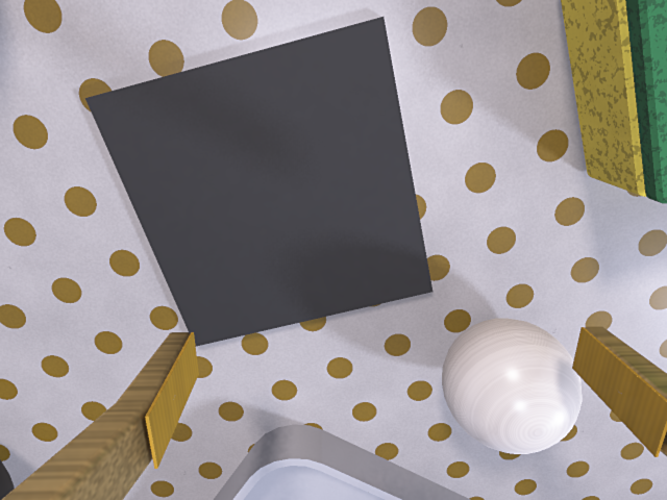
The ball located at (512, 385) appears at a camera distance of 12 cm.
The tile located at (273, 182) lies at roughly 13 cm from the camera.
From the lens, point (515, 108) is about 13 cm away.
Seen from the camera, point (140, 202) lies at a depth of 13 cm.
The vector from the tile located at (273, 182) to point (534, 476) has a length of 17 cm.
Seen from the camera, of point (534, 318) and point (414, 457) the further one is point (414, 457).
